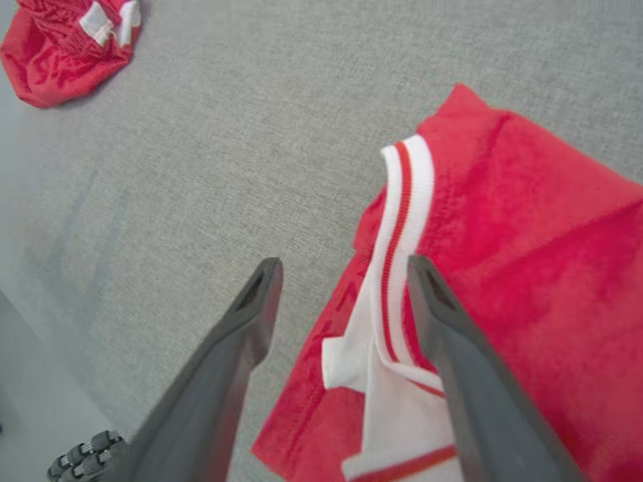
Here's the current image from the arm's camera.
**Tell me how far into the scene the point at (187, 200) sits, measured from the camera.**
Approx. 8.5 inches.

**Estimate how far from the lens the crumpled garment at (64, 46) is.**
Approx. 11.6 inches.

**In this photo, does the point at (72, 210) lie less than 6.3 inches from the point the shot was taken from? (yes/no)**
No.

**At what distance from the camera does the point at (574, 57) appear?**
Approx. 5.8 inches.

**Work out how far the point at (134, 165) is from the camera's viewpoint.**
Approx. 9.7 inches.

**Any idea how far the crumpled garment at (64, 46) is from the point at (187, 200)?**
Approx. 8.8 inches.

